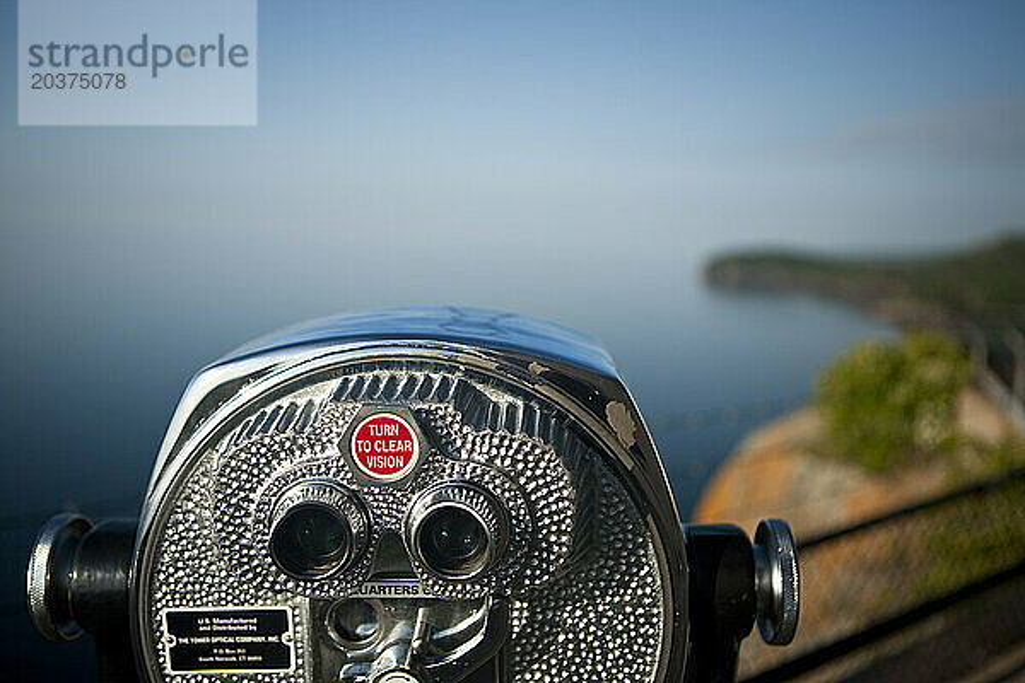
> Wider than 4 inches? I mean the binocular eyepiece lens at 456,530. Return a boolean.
False
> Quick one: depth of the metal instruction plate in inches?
About 32.1 inches from the camera.
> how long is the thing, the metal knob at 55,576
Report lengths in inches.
Around 2.5 inches long.
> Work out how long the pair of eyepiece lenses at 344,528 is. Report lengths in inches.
I'd say 4.4 inches.
